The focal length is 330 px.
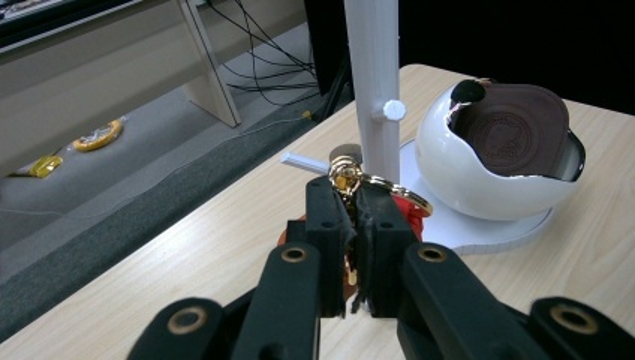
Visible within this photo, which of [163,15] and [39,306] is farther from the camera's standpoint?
[163,15]

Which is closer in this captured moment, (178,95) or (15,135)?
(15,135)

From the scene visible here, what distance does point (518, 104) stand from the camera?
277 mm

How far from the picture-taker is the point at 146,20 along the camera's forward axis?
1254 millimetres

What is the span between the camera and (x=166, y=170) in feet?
5.15

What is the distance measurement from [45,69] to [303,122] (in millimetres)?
1030

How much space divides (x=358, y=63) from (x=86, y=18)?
0.91m

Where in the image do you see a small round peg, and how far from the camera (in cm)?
[393, 110], 13.7 cm

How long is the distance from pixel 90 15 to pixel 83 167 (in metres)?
1.23

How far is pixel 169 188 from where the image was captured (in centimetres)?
147.5

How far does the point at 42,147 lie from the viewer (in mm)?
1241

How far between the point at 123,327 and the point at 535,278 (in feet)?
1.23

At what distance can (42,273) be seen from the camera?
1.23 metres

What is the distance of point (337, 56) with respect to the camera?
1388 millimetres

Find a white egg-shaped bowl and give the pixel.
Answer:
(487, 180)

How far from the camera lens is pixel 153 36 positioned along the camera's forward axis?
129.6 centimetres

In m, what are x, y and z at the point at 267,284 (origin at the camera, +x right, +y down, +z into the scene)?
(-0.010, 0.020, 0.062)

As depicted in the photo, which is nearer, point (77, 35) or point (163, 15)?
point (77, 35)

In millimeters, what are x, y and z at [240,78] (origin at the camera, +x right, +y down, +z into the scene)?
(-492, -647, 2069)

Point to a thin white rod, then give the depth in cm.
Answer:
(304,159), 18.2 cm

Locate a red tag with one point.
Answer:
(408, 209)
